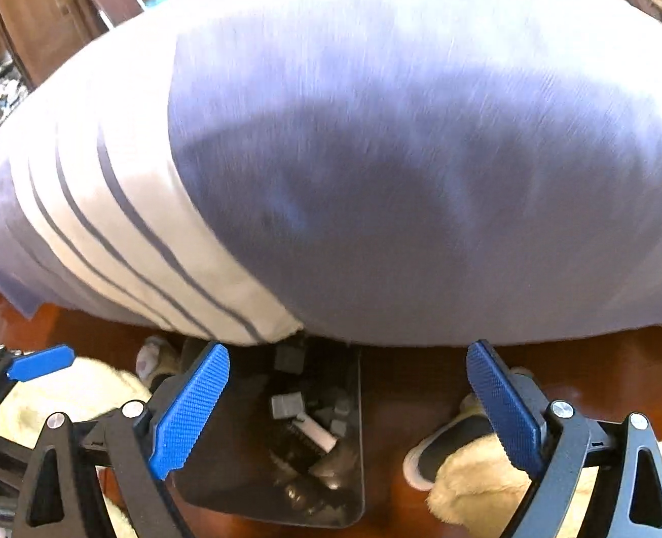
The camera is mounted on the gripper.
- how much further back is the surface at 589,359 compared to the surface at 497,59
Give it in m.
= 0.314
- How far back from the lens is the surface at 163,176 (m)?
= 0.117
- From where this photo was taken, how far away is the surface at 389,148 (m)?
= 0.097
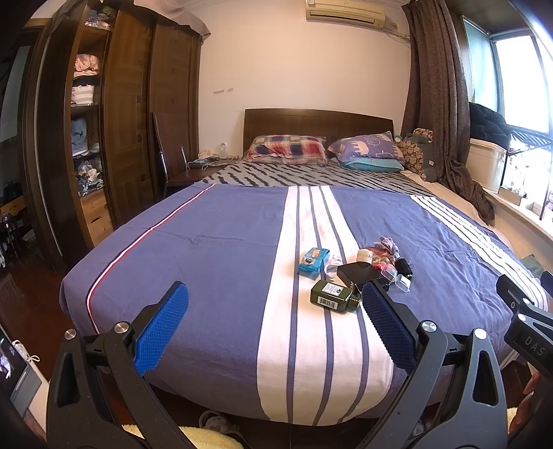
- how much further back is the surface at 411,120 compared to the surface at 135,117
Give it in m.
= 0.467
- How far back from the lens is the surface at 224,114 (m)?
= 1.953
- From where this photo was taken, how far away is the surface at 202,200 (m)?
= 0.813
